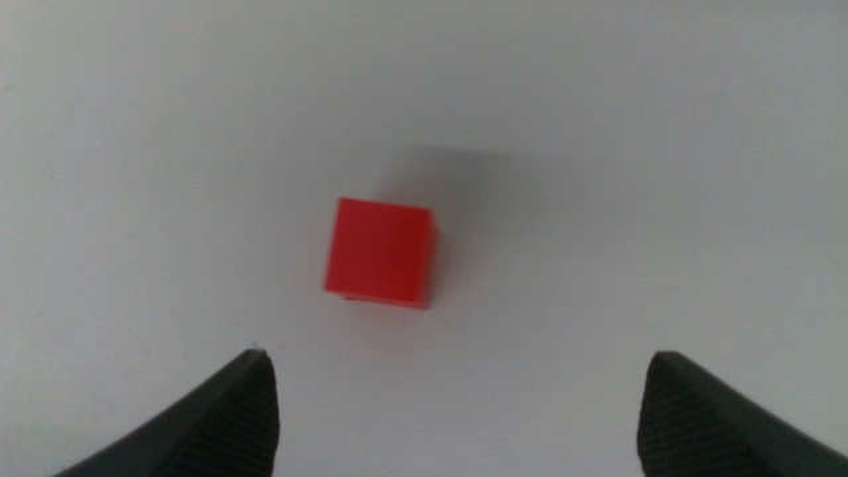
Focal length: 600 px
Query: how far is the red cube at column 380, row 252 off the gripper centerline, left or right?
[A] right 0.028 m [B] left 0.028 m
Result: B
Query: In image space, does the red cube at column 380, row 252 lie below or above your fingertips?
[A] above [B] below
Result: A
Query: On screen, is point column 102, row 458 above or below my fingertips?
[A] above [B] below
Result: B
